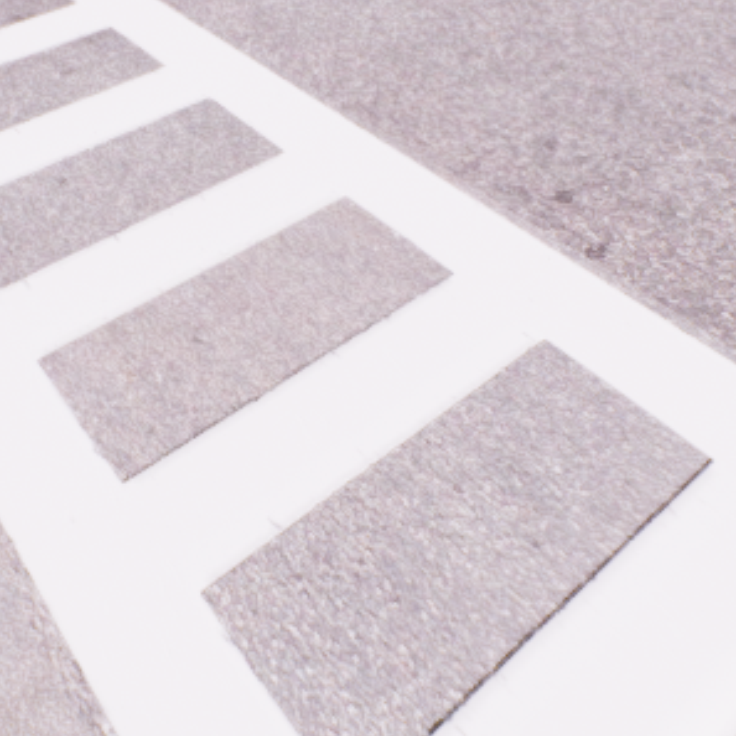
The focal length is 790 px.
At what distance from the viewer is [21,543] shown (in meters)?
3.01

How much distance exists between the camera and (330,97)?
5041 mm

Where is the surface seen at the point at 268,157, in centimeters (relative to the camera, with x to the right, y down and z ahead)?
(-61, -128, 461)

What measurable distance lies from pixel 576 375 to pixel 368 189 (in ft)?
5.23

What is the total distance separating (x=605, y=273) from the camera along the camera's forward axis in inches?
159

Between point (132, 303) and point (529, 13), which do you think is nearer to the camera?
point (132, 303)

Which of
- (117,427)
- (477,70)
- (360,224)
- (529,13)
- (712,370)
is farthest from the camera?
(529,13)

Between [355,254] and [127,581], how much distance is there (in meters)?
1.95

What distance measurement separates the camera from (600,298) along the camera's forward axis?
392 cm

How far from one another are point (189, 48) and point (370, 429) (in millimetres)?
3558

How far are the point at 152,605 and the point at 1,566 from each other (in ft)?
1.99

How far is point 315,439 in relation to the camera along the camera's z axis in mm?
3355

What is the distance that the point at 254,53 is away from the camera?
5411 mm

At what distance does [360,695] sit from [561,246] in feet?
7.94

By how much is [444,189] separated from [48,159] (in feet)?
7.87

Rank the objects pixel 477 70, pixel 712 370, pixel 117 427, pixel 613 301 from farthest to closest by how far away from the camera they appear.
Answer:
pixel 477 70 → pixel 613 301 → pixel 712 370 → pixel 117 427

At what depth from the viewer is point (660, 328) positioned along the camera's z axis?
381cm

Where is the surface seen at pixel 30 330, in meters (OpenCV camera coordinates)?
(-1.63, -0.19, 3.68)

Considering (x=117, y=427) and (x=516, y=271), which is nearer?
(x=117, y=427)

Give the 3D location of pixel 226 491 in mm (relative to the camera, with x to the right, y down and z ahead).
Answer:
(-571, 468, 3188)

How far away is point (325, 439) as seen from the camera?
336 cm

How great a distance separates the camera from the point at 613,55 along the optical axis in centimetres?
543

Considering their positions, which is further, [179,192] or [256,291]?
[179,192]
